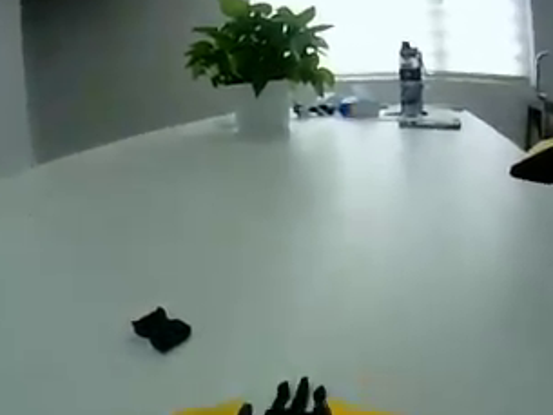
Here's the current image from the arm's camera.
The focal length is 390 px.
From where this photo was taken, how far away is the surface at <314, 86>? 97.4 centimeters.
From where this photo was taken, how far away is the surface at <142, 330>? 16.7 centimeters.
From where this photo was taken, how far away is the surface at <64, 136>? 326.9 centimeters.
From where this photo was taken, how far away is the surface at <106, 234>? 31.0 centimeters.
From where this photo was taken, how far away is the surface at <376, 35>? 207.0 centimeters.
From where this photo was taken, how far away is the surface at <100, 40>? 280.1 centimeters.
